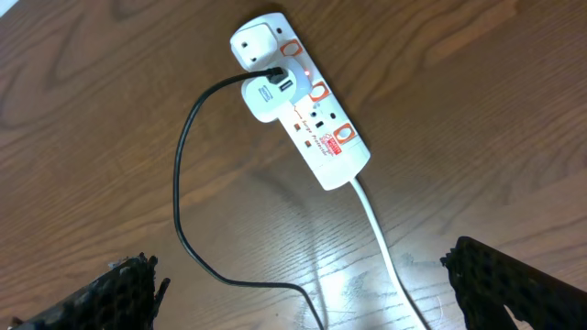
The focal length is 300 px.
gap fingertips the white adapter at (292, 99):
22.6 cm
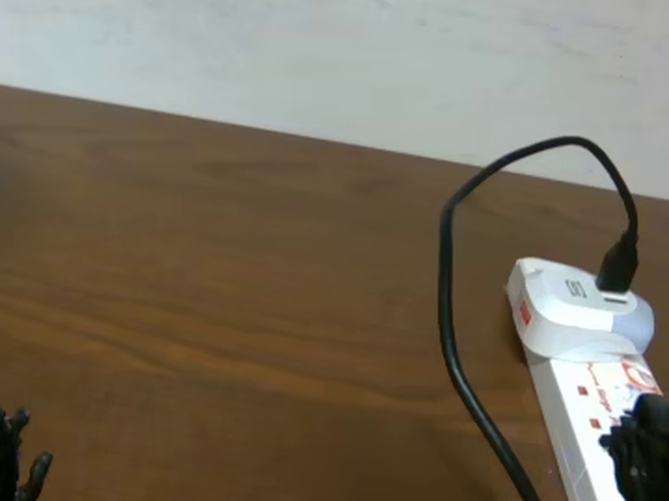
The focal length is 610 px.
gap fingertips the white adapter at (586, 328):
27.9 cm
